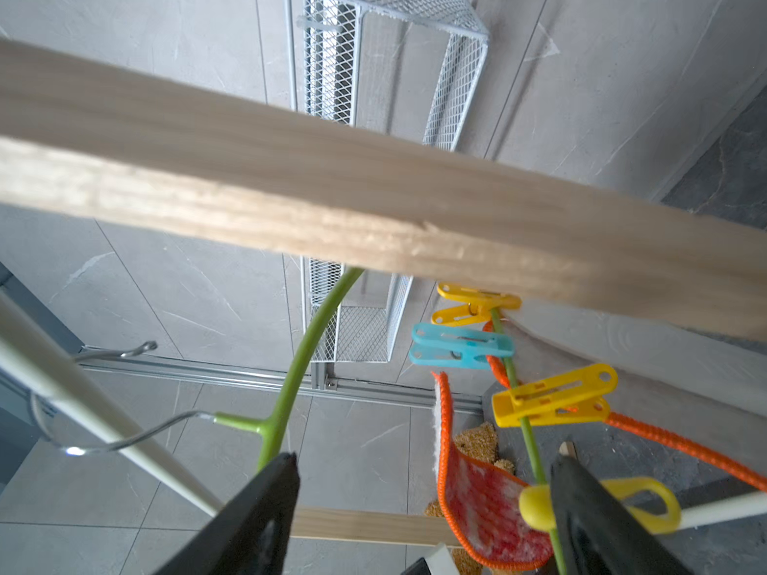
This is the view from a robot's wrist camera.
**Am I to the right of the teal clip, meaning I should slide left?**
no

